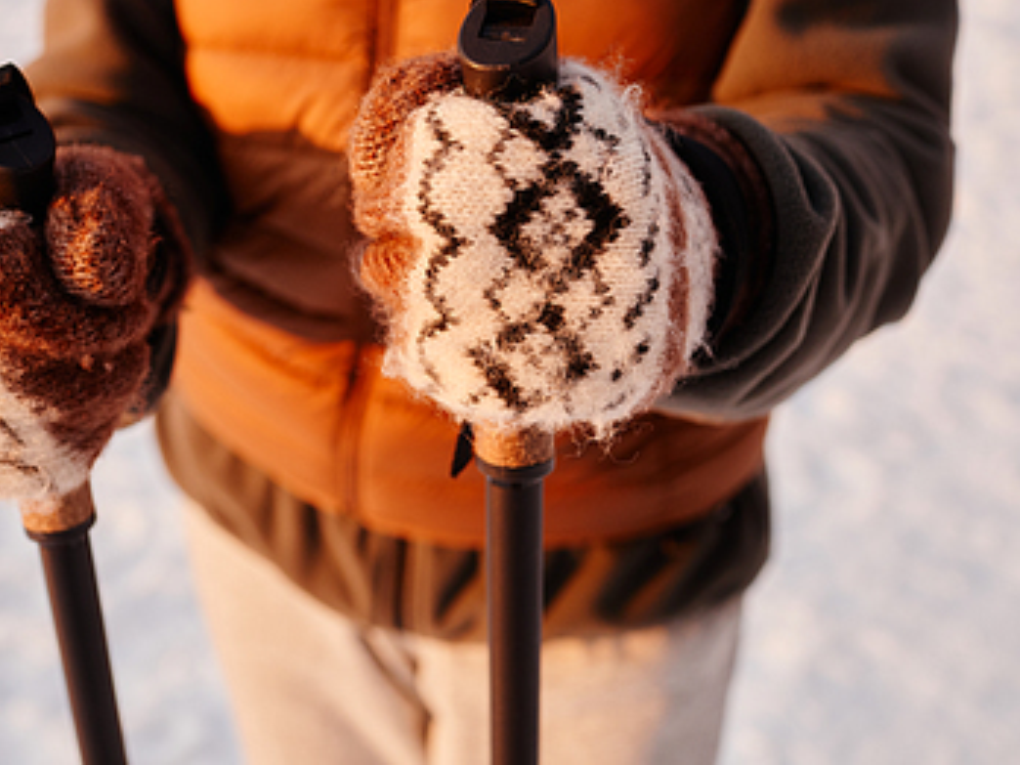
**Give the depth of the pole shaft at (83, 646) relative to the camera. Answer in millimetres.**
487 mm

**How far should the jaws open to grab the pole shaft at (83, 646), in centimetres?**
1.7 cm

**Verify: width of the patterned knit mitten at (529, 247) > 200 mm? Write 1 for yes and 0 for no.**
0

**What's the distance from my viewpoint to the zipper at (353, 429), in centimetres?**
61.5 cm

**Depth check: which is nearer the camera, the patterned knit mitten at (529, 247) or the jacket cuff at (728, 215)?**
the patterned knit mitten

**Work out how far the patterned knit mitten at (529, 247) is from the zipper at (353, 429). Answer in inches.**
9.7 in

